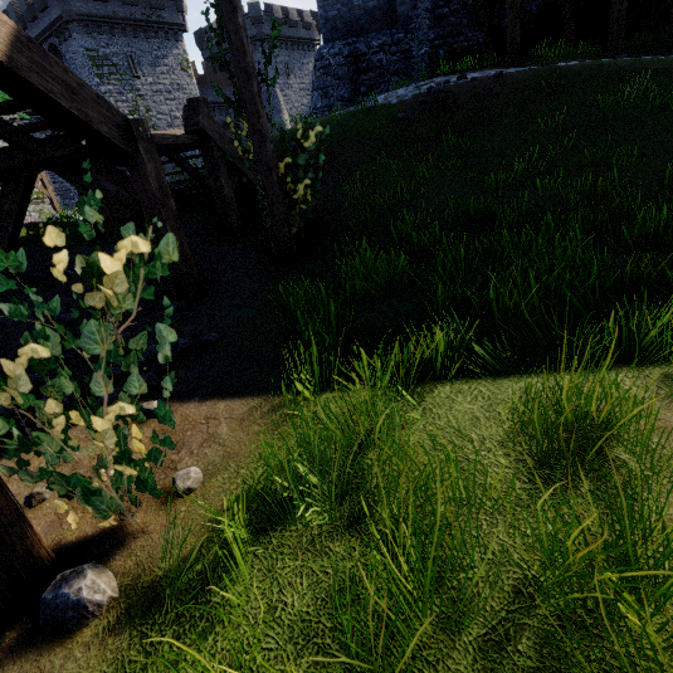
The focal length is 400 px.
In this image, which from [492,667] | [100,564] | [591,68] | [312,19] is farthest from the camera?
[312,19]

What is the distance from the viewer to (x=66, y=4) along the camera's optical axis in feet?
100

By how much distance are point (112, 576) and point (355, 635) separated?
1.34 meters

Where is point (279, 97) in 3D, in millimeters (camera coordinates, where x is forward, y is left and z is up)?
(47451, 6649, 28349)

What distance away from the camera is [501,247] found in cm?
570

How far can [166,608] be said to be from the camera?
1.97 metres

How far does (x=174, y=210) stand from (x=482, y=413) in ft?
17.6

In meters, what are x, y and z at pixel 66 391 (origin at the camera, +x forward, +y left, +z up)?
(2.20, 1.45, -0.30)

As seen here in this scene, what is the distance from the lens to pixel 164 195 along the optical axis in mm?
5885

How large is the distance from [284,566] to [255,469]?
0.78 m

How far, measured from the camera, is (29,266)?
7.44 meters

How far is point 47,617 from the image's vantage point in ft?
6.51

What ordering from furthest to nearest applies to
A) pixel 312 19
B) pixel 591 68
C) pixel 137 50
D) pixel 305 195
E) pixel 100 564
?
pixel 312 19 > pixel 137 50 > pixel 591 68 > pixel 305 195 > pixel 100 564

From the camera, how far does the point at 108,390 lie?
2.19 metres

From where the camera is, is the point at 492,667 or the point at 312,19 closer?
the point at 492,667

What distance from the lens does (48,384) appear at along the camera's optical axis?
218cm

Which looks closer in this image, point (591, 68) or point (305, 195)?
point (305, 195)

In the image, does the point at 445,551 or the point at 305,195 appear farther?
the point at 305,195

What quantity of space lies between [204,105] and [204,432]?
7005 mm

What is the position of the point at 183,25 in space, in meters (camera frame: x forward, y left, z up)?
(37.38, 14.23, 28.93)

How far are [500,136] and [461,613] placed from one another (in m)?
10.1

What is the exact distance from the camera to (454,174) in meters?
8.88

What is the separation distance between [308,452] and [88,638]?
134cm
